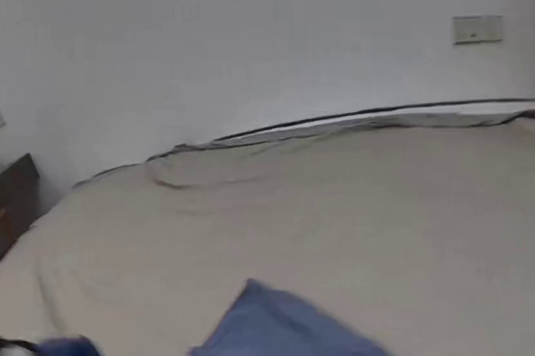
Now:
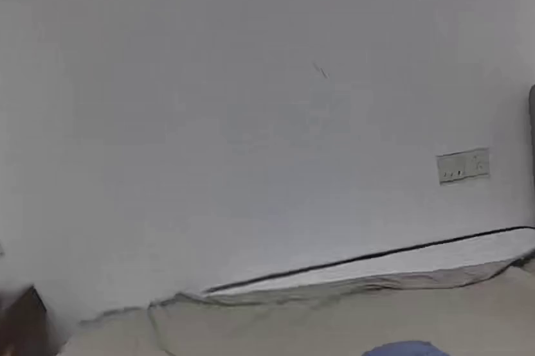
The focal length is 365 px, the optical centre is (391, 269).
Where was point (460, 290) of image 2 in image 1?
[468, 130]
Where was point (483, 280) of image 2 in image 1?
[493, 124]
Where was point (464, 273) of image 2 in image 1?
[472, 120]
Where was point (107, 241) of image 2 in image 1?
[114, 96]
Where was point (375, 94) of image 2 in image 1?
out of view
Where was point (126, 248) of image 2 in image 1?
[132, 101]
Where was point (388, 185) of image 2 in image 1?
[402, 41]
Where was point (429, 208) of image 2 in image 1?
[440, 68]
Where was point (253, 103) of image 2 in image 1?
out of view
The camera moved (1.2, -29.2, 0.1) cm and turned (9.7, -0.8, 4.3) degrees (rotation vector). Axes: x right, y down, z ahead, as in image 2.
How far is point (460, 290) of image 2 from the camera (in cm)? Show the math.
Match in image 1: (468, 130)
Lens distortion: too large to triangulate
Estimated depth ~ 100.2 cm
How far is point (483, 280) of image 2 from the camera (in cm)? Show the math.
Match in image 1: (493, 124)
Lens distortion: too large to triangulate
Estimated depth ~ 101.9 cm
